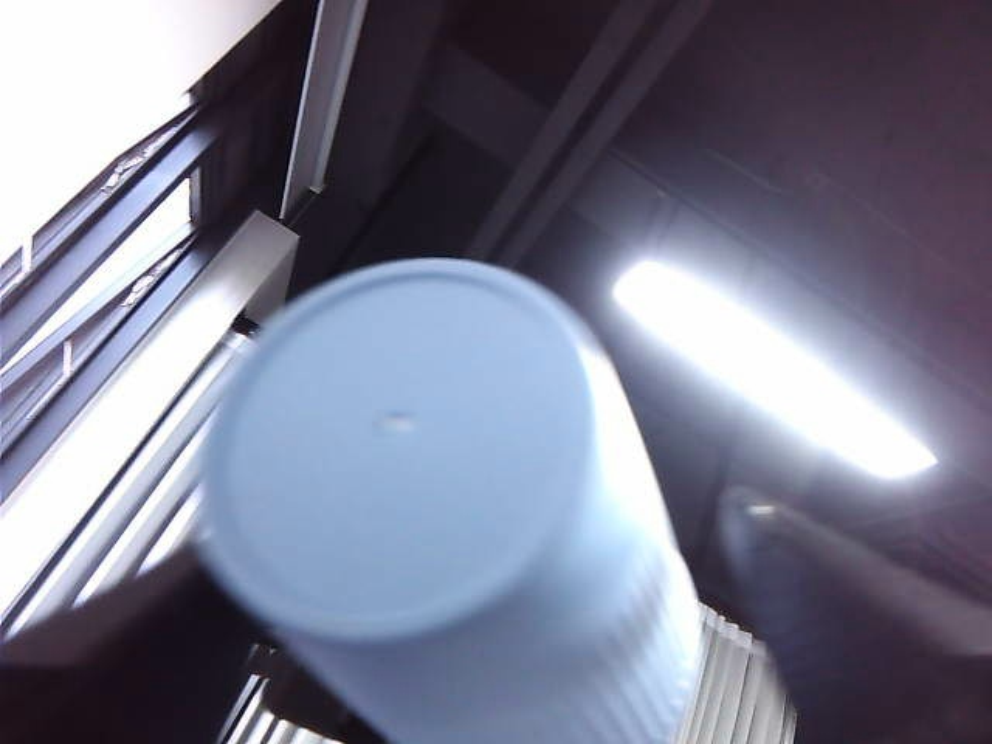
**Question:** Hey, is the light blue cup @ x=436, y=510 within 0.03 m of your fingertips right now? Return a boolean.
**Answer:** false

